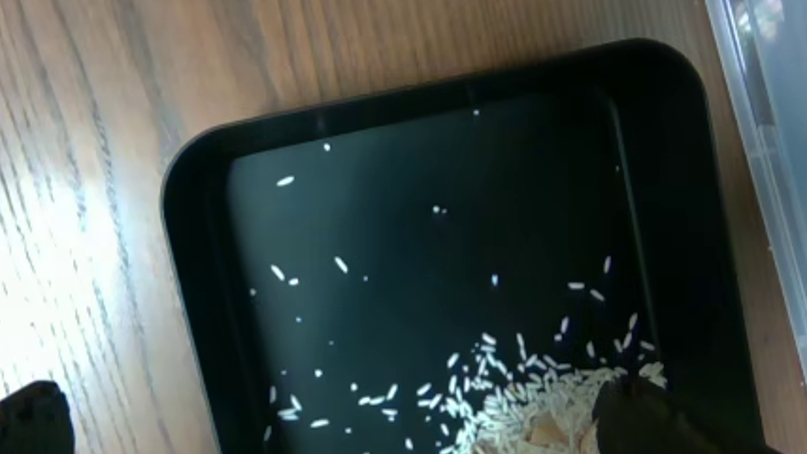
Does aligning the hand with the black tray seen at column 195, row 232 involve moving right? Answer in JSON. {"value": false}
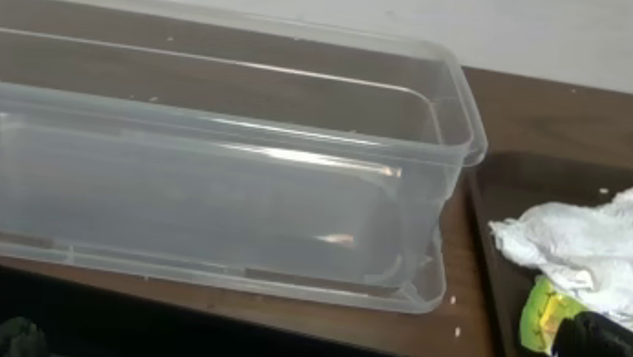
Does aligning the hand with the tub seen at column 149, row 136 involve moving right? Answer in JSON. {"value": false}
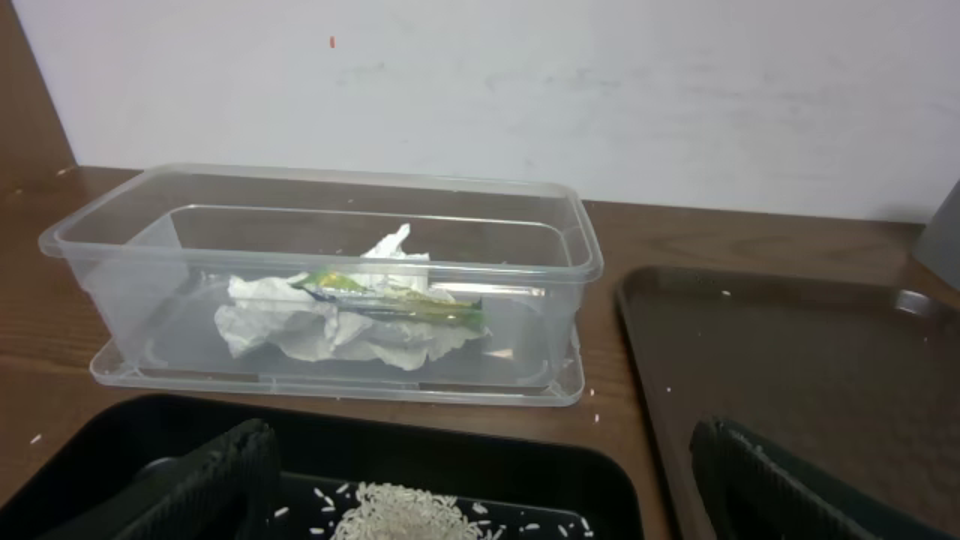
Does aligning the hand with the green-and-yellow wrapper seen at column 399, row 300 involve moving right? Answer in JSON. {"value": false}
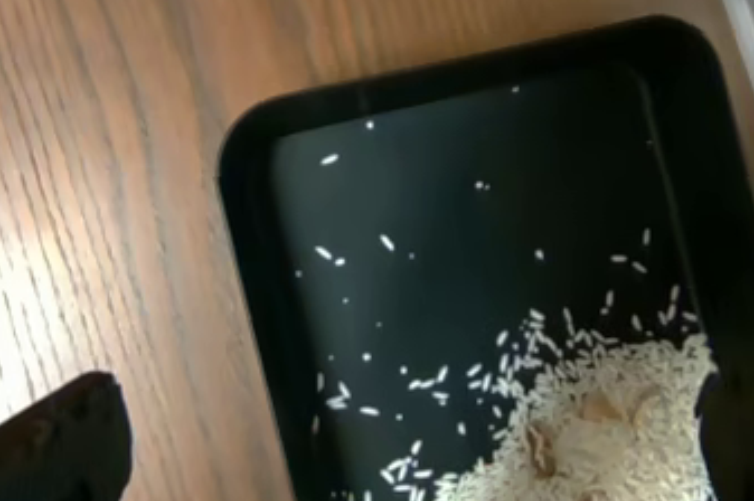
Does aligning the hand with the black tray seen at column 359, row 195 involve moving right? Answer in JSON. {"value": false}
